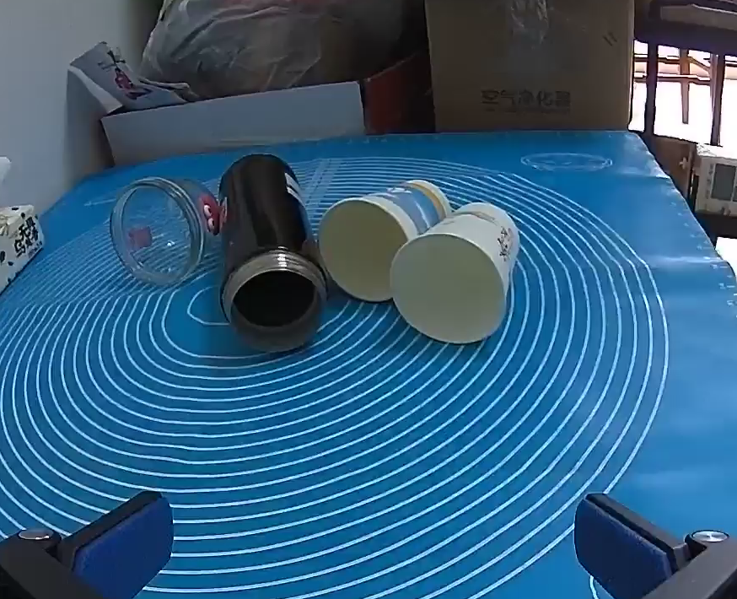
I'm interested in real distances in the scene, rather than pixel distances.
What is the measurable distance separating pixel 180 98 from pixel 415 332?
51.4 cm

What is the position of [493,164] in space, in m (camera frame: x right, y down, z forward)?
(0.122, -0.134, 0.601)

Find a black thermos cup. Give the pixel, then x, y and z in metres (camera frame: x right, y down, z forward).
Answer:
(265, 259), at (-0.059, -0.023, 0.356)

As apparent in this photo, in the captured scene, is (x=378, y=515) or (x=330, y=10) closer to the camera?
(x=378, y=515)

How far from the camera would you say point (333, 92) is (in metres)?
0.70

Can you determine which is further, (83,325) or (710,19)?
(710,19)

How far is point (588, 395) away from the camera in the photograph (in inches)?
12.43

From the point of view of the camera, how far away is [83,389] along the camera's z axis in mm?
377

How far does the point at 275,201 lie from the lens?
0.42 m

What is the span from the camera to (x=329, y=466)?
11.73 inches

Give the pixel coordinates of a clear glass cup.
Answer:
(159,244)

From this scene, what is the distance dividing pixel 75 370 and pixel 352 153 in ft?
1.27

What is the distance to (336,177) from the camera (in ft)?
2.01

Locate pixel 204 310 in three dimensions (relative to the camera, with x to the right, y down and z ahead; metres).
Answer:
(-0.117, 0.007, 0.439)

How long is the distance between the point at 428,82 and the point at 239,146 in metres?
0.28

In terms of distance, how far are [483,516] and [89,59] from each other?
2.331ft

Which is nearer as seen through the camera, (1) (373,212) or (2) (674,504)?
(2) (674,504)

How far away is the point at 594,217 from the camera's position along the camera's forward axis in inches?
19.23

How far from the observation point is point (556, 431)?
29.7cm
